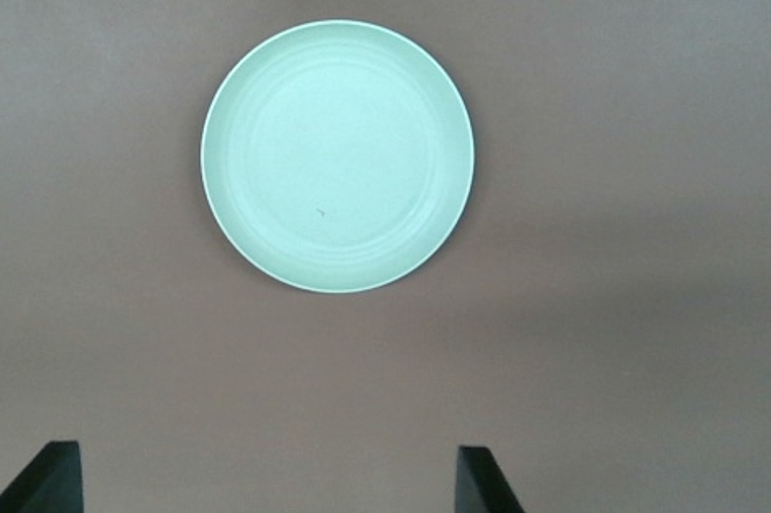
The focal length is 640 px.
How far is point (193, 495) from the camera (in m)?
0.610
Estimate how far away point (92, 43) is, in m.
0.543
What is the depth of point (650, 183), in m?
0.543
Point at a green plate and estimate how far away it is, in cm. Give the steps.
Location: (339, 134)
Opposite edges: (201, 157), (472, 157)
Size in the image = 472 − 201 = 271 px
Physical size ≈ 22.9 cm
Distance from the camera = focal length × physical size ÷ size in the image = 640 × 22.9 ÷ 271 = 54.1 cm
